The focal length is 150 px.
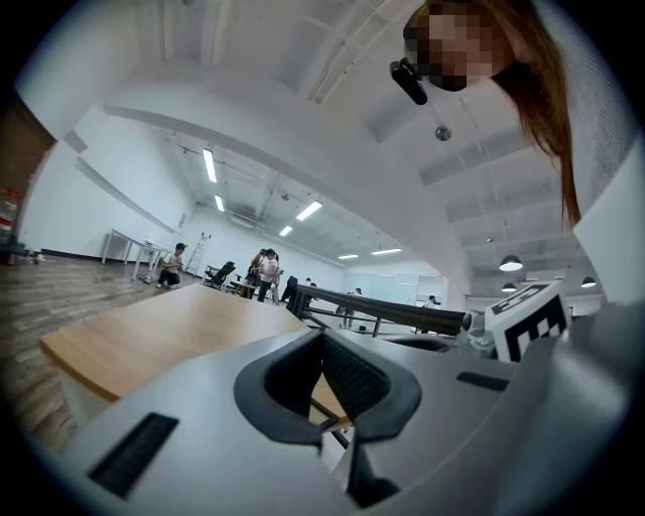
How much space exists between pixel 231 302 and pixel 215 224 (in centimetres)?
537.4

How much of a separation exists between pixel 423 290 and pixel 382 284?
4.779 feet

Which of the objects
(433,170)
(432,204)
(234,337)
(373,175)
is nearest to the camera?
(234,337)

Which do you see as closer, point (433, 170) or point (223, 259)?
point (433, 170)

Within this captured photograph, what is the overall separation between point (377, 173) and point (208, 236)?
5.666 meters

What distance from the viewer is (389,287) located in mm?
5084

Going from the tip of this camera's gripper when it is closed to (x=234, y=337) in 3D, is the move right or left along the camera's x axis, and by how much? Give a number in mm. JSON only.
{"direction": "left", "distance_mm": 315}

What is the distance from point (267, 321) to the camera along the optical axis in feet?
2.565

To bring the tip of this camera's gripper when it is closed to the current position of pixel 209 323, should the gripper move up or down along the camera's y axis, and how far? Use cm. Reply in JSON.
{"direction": "down", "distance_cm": 20.6}

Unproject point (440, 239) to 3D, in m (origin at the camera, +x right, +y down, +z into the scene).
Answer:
(2.974, -0.411, 3.239)

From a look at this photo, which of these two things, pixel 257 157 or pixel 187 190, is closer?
pixel 257 157

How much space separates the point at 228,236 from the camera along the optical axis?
200.63 inches

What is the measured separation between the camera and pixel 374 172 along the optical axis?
2.114 meters

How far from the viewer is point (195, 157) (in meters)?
2.813

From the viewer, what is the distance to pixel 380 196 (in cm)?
215.6

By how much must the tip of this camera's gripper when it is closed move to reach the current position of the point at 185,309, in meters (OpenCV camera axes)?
(-0.568, 0.171, 0.376)

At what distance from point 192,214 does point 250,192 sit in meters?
2.494

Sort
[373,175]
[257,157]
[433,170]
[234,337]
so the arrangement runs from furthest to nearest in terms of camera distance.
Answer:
[433,170], [373,175], [257,157], [234,337]

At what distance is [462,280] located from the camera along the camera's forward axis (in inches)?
167.33

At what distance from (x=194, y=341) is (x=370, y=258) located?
5.924m

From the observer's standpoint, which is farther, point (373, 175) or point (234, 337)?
point (373, 175)

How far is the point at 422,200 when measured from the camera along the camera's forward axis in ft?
9.248

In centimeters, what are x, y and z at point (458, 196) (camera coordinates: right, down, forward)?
(325.6, -143.2, 279.1)

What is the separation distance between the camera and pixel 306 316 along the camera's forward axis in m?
1.196

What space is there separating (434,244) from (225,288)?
20.827 feet

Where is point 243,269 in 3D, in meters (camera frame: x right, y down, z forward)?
(-2.939, 0.520, 5.337)

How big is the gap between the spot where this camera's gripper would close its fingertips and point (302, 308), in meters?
1.246
